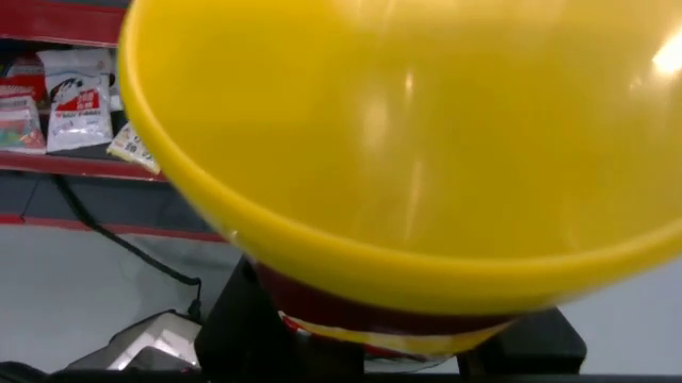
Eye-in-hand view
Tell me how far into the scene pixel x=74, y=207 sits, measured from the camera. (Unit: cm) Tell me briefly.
About 110.8 cm.
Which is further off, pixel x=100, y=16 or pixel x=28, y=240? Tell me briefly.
Probably pixel x=28, y=240.
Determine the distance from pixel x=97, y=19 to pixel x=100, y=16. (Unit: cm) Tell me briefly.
Around 0.6 cm, point to point.
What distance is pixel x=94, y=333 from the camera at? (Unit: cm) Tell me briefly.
Roughly 109.2 cm.
